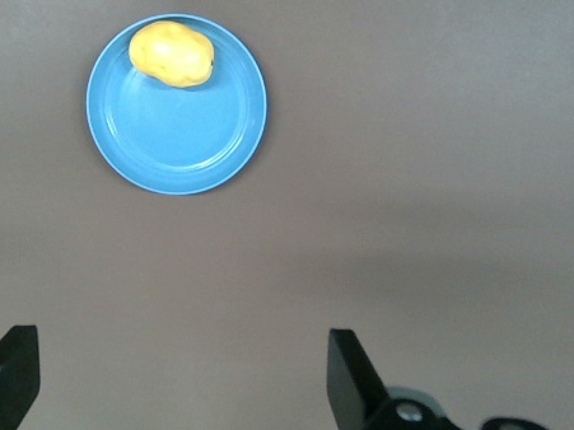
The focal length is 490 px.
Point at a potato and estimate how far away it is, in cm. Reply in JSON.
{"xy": [173, 55], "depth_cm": 50.3}
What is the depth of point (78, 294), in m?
0.608
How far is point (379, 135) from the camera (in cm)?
57.1
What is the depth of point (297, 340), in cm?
61.0
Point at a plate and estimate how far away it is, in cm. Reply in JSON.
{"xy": [194, 139], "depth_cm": 56.8}
